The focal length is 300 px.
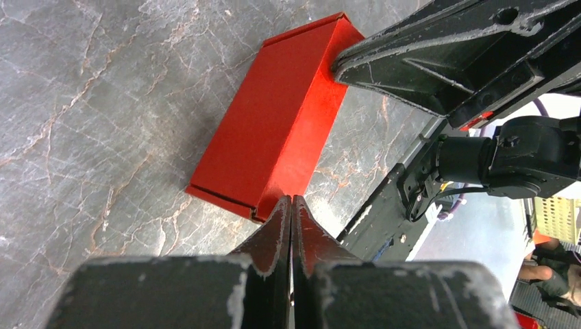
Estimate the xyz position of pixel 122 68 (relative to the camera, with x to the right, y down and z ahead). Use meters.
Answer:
(-0.101, -0.057, 0.172)

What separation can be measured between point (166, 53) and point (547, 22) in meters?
0.20

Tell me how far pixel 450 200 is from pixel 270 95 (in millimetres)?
386

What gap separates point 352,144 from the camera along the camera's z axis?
30.8cm

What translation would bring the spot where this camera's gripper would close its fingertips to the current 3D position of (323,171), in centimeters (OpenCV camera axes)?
(2.9, -1.3, 13.5)

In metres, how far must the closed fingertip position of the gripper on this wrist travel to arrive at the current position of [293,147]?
0.03

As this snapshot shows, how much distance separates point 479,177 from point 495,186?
1.05 inches

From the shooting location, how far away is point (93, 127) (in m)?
0.17

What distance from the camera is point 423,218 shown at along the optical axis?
0.41m

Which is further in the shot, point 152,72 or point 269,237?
point 152,72

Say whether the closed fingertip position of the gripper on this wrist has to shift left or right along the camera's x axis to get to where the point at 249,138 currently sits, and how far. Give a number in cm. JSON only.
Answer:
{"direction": "left", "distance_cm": 2.5}

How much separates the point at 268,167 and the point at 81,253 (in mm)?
119

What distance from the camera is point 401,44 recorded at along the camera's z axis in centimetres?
14.7

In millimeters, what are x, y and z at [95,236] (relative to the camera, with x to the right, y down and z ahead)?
(-116, 41, 170)

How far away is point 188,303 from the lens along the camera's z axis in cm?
3.1

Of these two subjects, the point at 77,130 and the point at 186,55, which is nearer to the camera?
the point at 77,130

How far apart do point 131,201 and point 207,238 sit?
59 mm

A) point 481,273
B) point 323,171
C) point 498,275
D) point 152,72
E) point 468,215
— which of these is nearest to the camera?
point 481,273

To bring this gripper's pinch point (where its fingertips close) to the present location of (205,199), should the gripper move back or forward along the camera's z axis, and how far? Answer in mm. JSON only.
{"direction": "forward", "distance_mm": 29}

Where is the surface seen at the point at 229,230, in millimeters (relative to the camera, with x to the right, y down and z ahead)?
(-50, 50, 225)

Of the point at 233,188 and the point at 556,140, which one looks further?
the point at 556,140

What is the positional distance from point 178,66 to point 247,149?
7.6 cm

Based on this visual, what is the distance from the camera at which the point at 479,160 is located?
35.7 centimetres

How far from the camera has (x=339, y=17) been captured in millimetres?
172

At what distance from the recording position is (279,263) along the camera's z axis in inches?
2.80

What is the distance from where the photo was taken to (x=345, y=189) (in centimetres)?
30.7

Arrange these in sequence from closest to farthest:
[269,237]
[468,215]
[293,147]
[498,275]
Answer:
[269,237]
[293,147]
[468,215]
[498,275]
